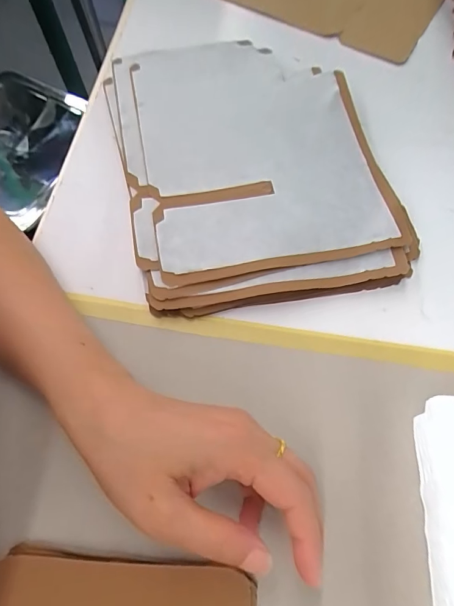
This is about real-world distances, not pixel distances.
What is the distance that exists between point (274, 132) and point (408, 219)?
0.135 m

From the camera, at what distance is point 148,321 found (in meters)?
0.296

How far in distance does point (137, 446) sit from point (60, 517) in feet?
0.311

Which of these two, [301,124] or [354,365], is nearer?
[354,365]

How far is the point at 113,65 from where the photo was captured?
38.9 centimetres

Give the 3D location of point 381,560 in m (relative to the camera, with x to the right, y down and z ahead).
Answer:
(0.088, 0.147, 0.232)

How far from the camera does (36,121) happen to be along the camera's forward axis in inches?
28.92

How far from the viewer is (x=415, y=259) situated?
0.317m

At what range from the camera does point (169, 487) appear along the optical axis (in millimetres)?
187

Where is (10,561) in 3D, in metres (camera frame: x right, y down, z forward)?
(-0.120, 0.143, 0.225)

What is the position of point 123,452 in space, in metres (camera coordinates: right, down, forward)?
(-0.048, 0.070, 0.190)

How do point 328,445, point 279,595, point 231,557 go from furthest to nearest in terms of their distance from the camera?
point 328,445 > point 279,595 > point 231,557

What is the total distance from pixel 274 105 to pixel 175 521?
1.101ft

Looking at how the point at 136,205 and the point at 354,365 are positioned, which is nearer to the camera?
the point at 354,365

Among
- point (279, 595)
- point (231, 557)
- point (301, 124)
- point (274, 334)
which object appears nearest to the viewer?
point (231, 557)

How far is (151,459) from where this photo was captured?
0.189 m

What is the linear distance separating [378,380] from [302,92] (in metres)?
0.265

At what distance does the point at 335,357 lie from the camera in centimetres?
28.8

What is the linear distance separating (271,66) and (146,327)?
0.278m

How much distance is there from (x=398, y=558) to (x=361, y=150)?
0.951 ft

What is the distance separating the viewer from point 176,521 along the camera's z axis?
0.184 metres

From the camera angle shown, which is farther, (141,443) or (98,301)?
(98,301)

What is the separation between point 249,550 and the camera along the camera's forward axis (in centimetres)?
19.2
